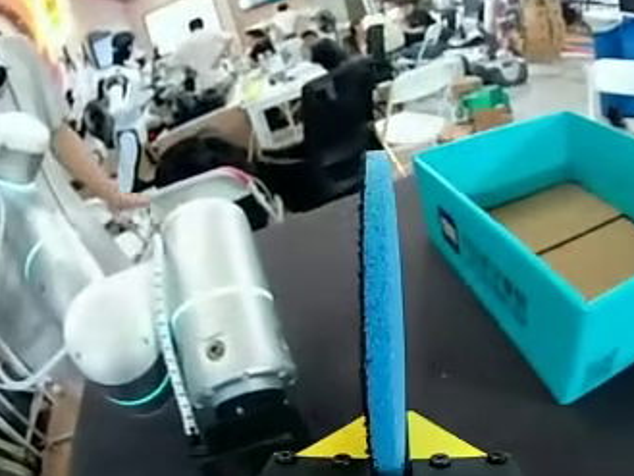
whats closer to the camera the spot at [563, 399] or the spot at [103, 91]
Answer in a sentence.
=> The spot at [563, 399] is closer.
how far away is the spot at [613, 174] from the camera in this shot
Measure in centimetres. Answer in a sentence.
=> The depth is 49.3 centimeters.
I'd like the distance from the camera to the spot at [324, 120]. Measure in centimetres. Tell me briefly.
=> 157.9 centimeters from the camera.
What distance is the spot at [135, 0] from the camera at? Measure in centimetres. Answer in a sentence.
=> The spot at [135, 0] sits about 537.7 centimeters away.
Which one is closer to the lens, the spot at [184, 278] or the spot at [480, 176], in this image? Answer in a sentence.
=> The spot at [184, 278] is the nearer one.
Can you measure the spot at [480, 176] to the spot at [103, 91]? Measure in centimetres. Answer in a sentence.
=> The distance is about 282.9 centimeters.
